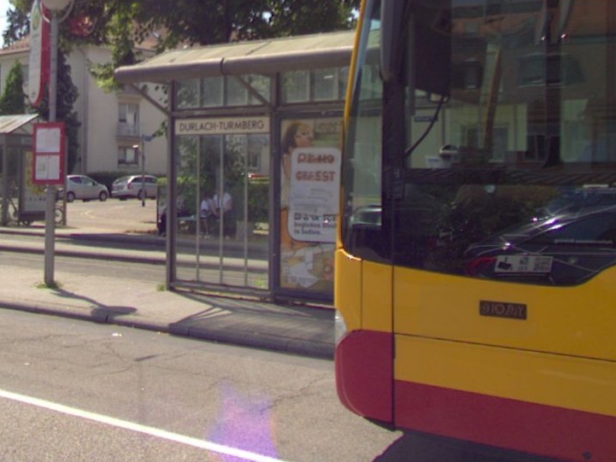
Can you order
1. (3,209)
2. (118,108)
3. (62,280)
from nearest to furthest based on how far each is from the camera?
1. (62,280)
2. (3,209)
3. (118,108)

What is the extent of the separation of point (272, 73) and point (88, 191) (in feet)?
124

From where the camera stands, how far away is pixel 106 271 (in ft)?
39.6

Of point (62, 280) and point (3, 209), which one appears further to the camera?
point (3, 209)

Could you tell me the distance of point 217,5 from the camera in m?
20.8

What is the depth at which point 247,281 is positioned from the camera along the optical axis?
11388 mm

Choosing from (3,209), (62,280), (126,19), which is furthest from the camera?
(126,19)

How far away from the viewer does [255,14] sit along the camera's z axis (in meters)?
21.3

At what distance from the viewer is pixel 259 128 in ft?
30.5

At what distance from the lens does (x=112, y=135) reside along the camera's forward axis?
57051mm

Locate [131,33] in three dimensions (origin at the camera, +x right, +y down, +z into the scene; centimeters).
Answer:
(-454, -497, 2159)

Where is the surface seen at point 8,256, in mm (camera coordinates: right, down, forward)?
(-5064, 478, 14000)

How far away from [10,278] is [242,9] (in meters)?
12.0

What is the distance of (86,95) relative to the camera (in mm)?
54903

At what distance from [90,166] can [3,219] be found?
3344 centimetres

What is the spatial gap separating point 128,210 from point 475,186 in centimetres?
3230

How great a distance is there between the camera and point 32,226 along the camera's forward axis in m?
22.5

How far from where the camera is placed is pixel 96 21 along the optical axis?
21.4 meters

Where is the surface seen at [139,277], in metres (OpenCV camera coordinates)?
(-2.32, 0.63, 11.69)

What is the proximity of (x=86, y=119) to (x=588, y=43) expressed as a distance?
51.9 meters

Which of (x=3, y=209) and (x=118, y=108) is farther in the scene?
(x=118, y=108)

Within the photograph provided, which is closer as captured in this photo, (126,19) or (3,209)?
(3,209)

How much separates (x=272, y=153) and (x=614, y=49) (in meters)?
3.86
